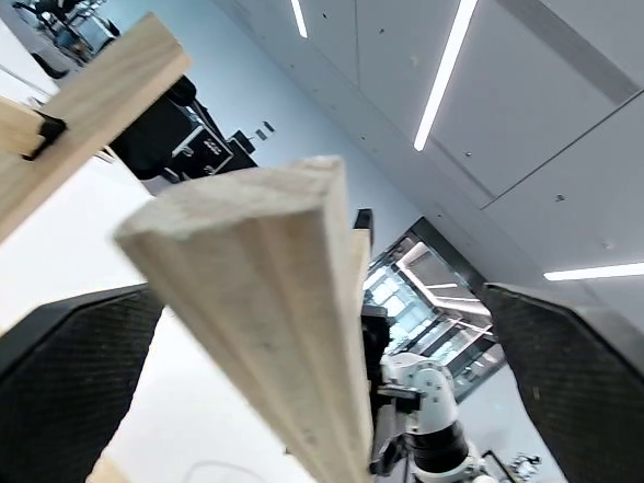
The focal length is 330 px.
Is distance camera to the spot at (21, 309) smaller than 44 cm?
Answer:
Yes.
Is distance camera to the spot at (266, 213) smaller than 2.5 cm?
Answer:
No.
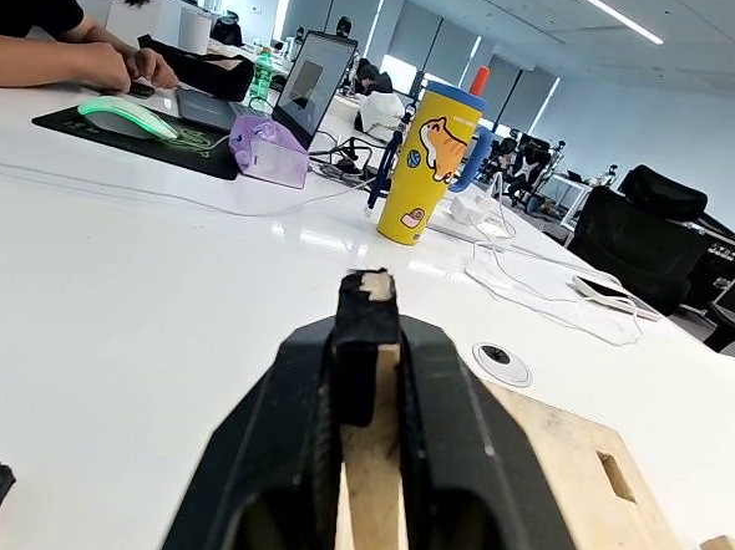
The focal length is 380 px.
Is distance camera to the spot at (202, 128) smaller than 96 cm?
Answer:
Yes.
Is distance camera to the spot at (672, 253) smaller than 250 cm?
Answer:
Yes.
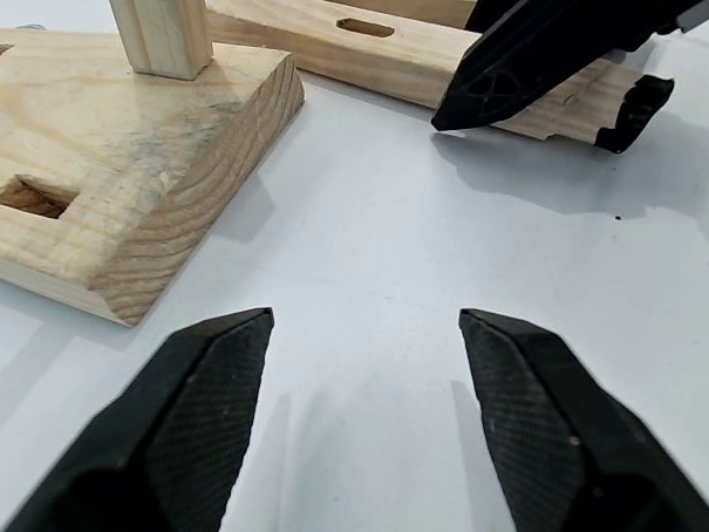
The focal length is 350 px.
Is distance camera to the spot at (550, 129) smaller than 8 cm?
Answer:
No.
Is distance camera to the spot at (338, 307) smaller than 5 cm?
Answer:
No.
